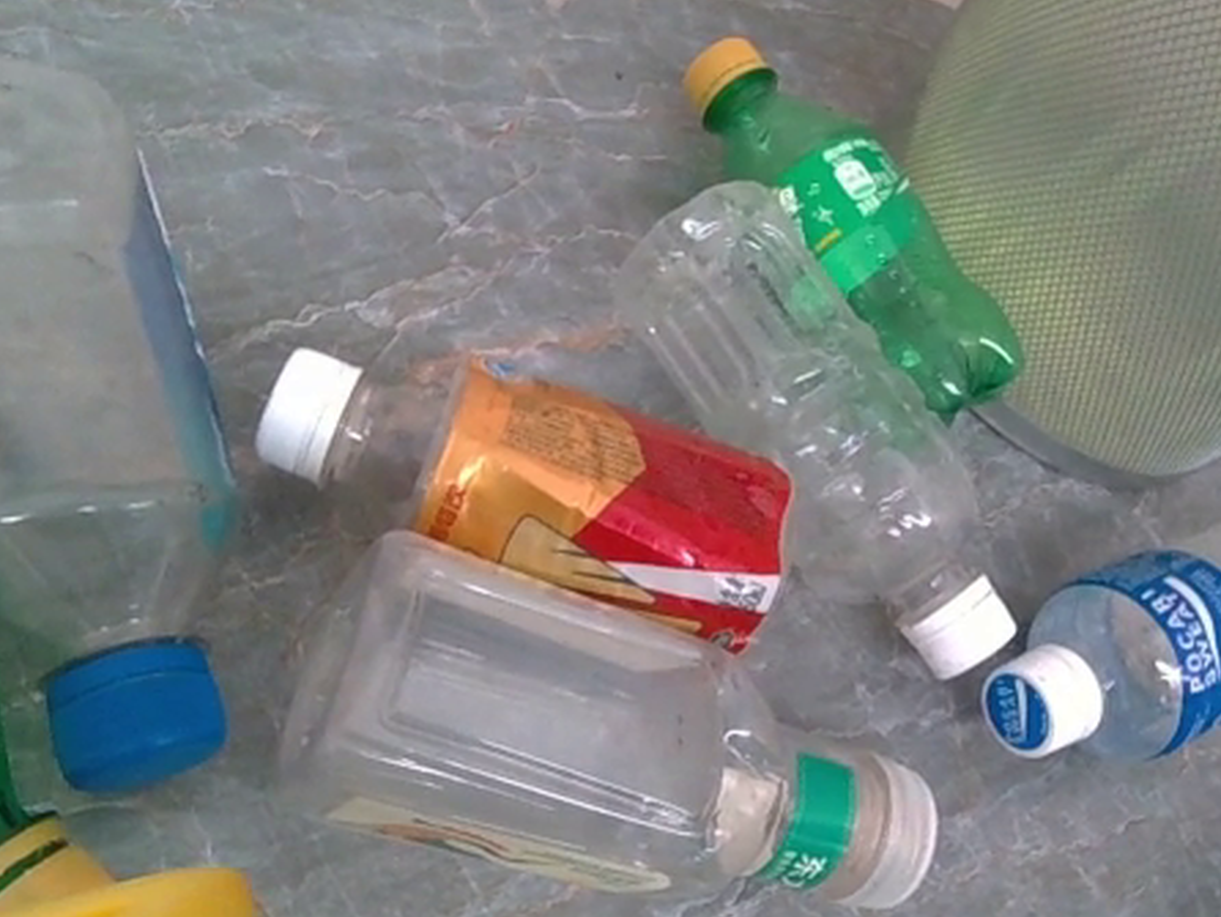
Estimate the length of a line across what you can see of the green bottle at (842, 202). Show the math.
Actual size ≈ 16.0 cm
Edge pixels: (709, 50), (1002, 386)
Size in pixels = sqrt((1002 - 709)^2 + (386 - 50)^2) = 446 px
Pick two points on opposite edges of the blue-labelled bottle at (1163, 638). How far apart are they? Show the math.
Actual size ≈ 6.1 cm
Edge pixels: (1131, 557), (1202, 735)
Size in pixels = sqrt((1202 - 1131)^2 + (735 - 557)^2) = 192 px
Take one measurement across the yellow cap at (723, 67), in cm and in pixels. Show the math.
Actual size ≈ 2.8 cm
Edge pixels: (688, 93), (753, 47)
Size in pixels = sqrt((753 - 688)^2 + (93 - 47)^2) = 80 px
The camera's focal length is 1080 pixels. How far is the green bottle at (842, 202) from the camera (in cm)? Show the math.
Depth = focal length * actual size / size in pixels = 1080 * 16.0 / 446 = 38.7 cm
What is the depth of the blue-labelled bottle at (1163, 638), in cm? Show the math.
Depth = focal length * actual size / size in pixels = 1080 * 6.1 / 192 = 34.3 cm
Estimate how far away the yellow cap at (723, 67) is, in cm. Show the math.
Depth = focal length * actual size / size in pixels = 1080 * 2.8 / 80 = 37.8 cm
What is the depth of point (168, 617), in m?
0.22
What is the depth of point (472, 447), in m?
0.25
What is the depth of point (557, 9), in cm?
41.7
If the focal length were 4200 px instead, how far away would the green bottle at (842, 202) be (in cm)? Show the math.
Depth = focal length * actual size / size in pixels = 4200 * 16.0 / 446 = 150.7 cm
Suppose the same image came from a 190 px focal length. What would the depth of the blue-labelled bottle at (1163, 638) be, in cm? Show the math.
Depth = focal length * actual size / size in pixels = 190 * 6.1 / 192 = 6.0 cm
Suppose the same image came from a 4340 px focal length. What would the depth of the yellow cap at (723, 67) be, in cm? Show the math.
Depth = focal length * actual size / size in pixels = 4340 * 2.8 / 80 = 151.9 cm
